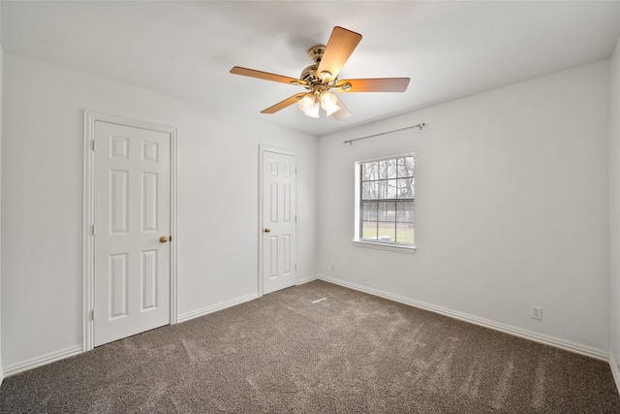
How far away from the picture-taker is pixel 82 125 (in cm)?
238

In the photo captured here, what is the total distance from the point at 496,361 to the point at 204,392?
227cm

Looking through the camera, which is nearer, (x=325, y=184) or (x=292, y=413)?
(x=292, y=413)

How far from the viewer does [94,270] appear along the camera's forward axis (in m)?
2.44

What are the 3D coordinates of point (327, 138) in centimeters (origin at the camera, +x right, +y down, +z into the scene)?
(29, -113, 445)

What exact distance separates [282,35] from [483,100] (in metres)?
2.20

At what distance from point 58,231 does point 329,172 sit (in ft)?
10.9

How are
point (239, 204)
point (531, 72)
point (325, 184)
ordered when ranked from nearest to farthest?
1. point (531, 72)
2. point (239, 204)
3. point (325, 184)

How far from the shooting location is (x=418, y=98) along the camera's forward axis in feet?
9.76

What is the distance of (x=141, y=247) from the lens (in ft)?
8.91

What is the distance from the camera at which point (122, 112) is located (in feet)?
8.49

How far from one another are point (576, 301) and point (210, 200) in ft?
12.2

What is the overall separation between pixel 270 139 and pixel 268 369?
112 inches

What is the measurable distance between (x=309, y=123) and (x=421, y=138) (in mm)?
1523

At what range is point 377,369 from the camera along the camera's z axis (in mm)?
2096

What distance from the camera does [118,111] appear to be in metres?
2.56

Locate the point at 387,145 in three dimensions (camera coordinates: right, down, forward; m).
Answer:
(1.06, -0.83, 3.66)

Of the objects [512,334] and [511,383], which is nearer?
[511,383]

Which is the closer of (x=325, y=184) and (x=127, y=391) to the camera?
(x=127, y=391)

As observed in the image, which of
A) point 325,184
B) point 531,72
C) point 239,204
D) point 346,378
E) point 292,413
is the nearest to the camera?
point 292,413

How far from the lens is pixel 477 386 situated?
6.24 ft

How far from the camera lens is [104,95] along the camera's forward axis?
2484 millimetres

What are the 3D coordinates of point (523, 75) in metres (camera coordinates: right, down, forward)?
(1.93, -1.19, 2.45)
